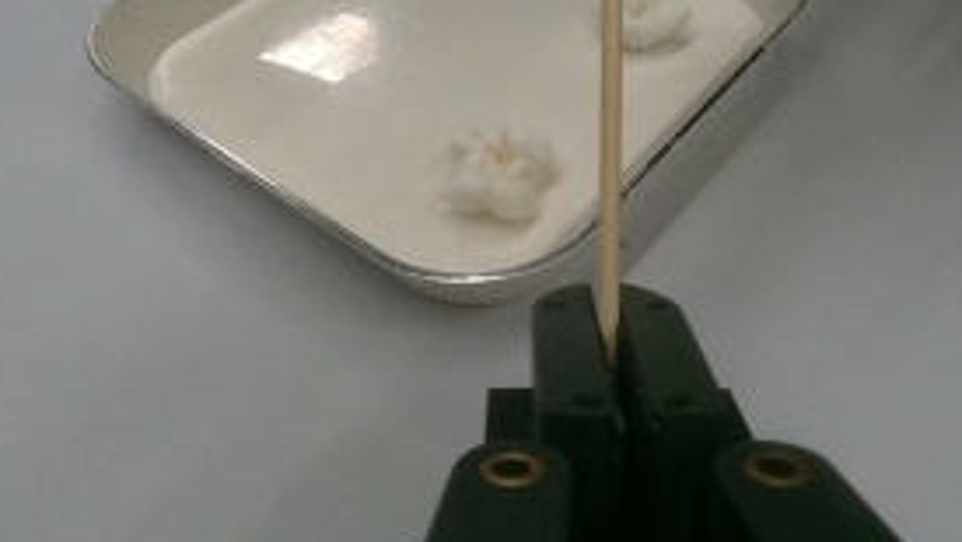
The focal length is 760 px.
the white cotton wad near (501, 173) z distance from camera (cm) = 17
grip width for the white cotton wad near (501, 173) (cm) = 2
